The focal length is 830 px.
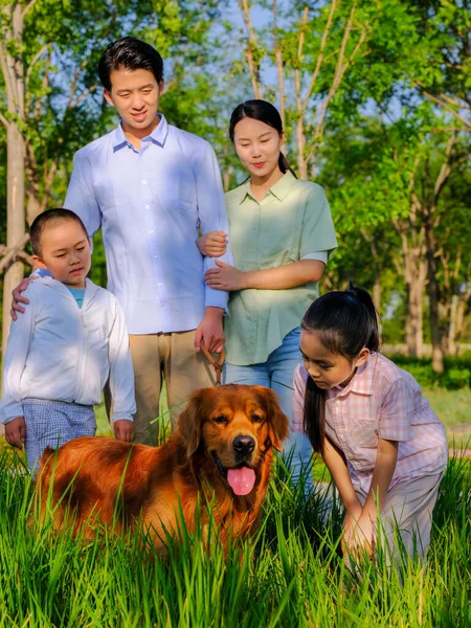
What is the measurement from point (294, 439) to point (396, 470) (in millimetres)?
1132

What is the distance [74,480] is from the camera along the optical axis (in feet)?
12.3

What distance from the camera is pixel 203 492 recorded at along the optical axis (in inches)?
138

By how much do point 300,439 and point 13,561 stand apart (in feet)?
6.76

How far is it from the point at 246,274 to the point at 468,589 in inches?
74.3

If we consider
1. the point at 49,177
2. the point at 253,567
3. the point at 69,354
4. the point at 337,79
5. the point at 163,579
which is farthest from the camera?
the point at 49,177

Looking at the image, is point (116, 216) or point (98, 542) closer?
point (98, 542)

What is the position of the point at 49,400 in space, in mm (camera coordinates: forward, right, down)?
(3971, -889, 413)

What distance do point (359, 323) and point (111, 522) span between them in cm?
139

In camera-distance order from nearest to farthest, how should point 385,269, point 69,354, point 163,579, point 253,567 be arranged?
point 163,579, point 253,567, point 69,354, point 385,269

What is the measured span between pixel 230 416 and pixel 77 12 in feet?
46.2

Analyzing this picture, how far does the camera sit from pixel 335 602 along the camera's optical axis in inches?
126

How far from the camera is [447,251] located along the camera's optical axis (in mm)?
38156

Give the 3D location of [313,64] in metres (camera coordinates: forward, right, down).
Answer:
(16.75, 1.57, -5.04)

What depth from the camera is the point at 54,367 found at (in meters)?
3.94

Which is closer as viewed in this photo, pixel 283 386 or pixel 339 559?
pixel 339 559

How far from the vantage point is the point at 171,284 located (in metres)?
4.29

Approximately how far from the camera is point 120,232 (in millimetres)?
4324

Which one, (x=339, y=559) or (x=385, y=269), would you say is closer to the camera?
(x=339, y=559)

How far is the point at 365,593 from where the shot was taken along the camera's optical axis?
2.76 metres

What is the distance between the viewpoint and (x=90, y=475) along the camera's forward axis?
3.72 metres

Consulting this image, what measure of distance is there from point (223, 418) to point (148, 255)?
1.12 m

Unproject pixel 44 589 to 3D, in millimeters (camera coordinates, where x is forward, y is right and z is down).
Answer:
(3039, -699, 1010)
